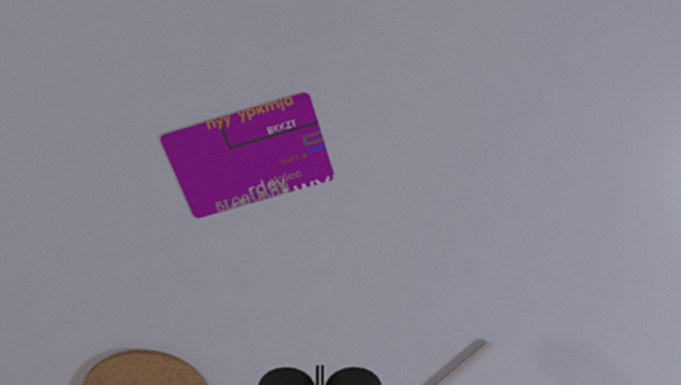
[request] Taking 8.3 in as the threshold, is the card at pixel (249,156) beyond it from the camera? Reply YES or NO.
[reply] YES
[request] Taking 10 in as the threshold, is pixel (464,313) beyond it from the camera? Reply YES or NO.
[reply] YES
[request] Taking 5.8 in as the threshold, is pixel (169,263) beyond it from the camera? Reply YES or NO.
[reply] YES
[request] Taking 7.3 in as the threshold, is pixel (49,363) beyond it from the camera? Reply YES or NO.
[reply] YES
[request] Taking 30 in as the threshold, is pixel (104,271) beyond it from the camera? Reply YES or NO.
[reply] NO
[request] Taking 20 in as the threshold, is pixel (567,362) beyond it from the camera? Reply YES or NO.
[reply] NO
